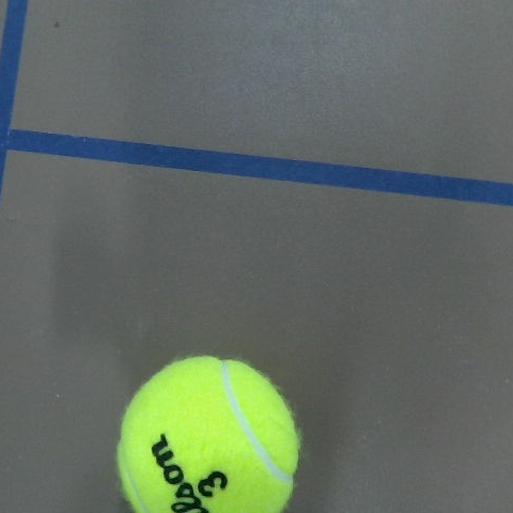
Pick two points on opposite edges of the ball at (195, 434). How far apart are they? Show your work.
Actual size ≈ 6.5 cm
Opposite edges: (121, 434), (297, 434)
Size in the image = 297 - 121 = 176 px
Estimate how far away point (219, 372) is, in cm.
18.3
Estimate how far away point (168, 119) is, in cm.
23.3
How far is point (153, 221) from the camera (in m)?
0.232
